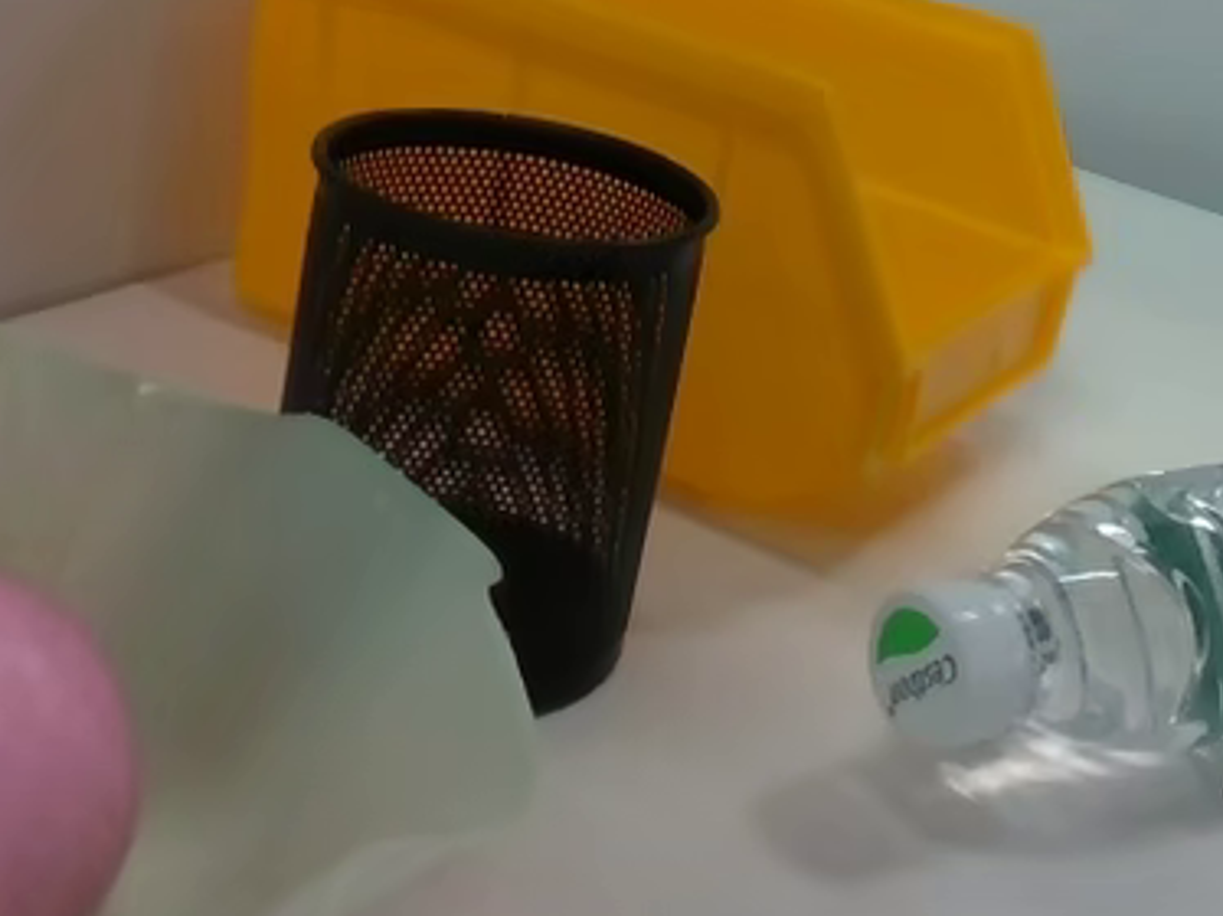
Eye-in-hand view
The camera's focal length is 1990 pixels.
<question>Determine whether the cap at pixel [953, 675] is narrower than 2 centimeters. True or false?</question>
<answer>False</answer>
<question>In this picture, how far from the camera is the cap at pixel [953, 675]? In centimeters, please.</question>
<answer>39.0 centimeters</answer>
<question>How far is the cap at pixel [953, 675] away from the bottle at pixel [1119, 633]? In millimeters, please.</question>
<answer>41 millimeters</answer>
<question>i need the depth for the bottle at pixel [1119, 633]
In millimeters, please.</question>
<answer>410 millimeters</answer>
